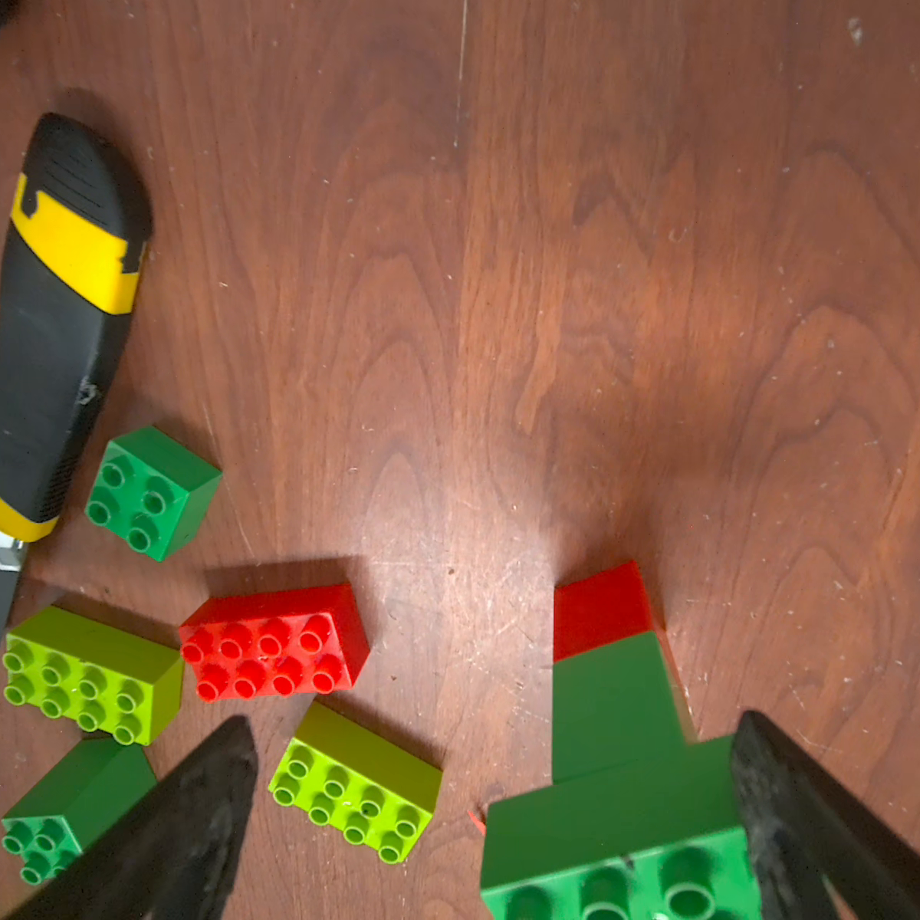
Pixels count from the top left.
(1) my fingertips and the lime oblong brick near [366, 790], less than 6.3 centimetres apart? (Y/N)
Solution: N
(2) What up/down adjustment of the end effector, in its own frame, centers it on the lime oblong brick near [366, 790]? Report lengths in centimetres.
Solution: 11.8 down
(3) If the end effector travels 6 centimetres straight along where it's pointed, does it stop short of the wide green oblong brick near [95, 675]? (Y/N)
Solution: Y
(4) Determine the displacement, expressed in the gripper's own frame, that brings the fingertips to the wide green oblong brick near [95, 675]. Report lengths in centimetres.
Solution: 15.8 to the left, 7.6 down, 8.0 forward
